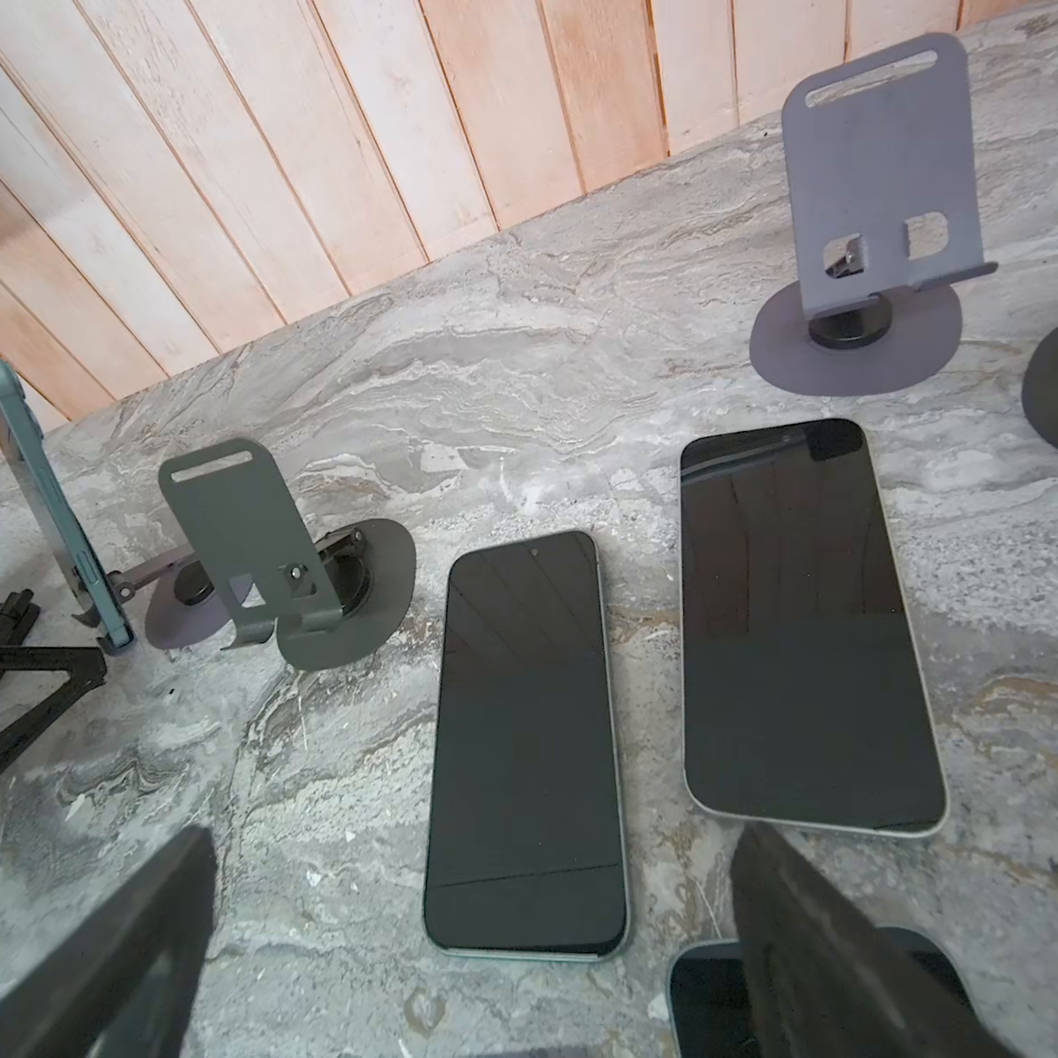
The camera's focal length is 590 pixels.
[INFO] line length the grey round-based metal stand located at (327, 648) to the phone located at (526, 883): 14.4 centimeters
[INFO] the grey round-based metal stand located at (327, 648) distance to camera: 29.4 centimeters
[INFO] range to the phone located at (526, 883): 19.5 centimeters
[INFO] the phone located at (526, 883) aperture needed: 7.0 centimeters
